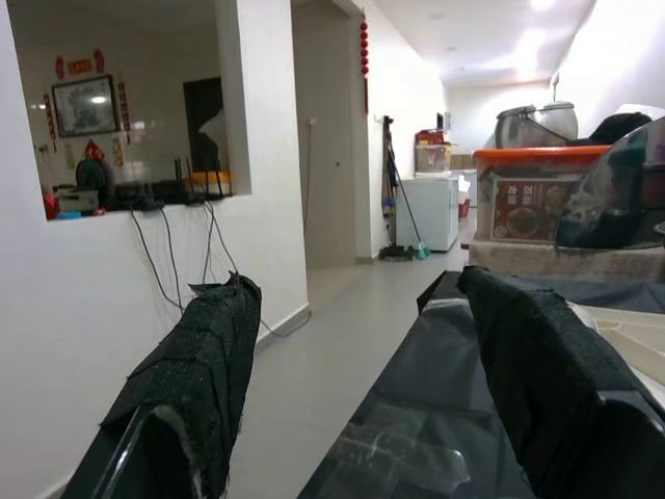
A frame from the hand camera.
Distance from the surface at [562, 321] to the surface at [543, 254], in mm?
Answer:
1235 mm
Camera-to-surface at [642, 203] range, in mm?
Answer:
1139 mm
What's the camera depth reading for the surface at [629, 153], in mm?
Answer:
1104 mm
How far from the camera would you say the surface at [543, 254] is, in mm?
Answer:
1187 mm
